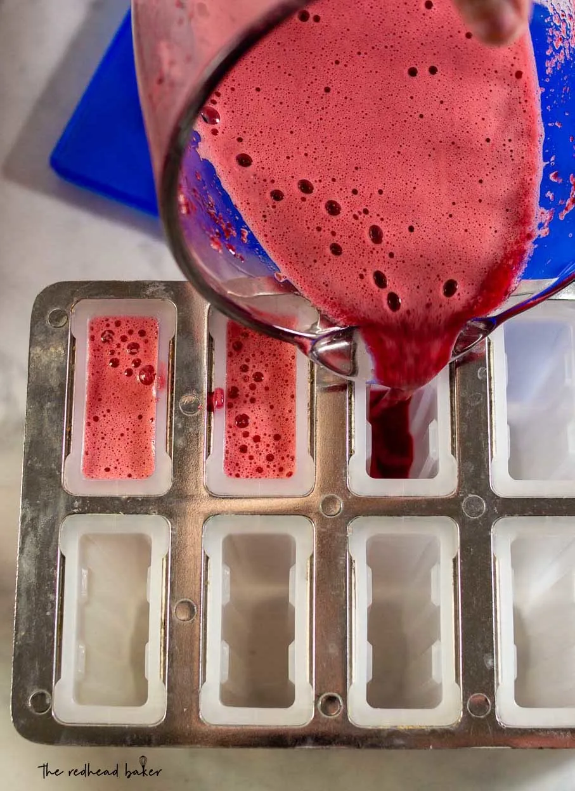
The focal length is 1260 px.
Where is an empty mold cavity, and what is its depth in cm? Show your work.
Position in the image: (112, 620)
Opposite edges: (108, 723), (115, 514)
Span in pixels = √((115 − 108)² + (723 − 514)²) = 209 px
Physical span ≈ 6.1 cm
Depth = focal length × physical span / span in pixels = 1260 × 6.1 / 209 = 36.8 cm
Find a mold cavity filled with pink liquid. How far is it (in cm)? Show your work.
Position in the image: (120, 398)
Opposite edges: (117, 478), (125, 315)
Span in pixels = √((125 − 117)² + (478 − 315)²) = 163 px
Physical span ≈ 4.8 cm
Depth = focal length × physical span / span in pixels = 1260 × 4.8 / 163 = 37.1 cm
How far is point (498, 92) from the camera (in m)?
0.307
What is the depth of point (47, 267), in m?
0.429
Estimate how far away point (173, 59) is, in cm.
25.0
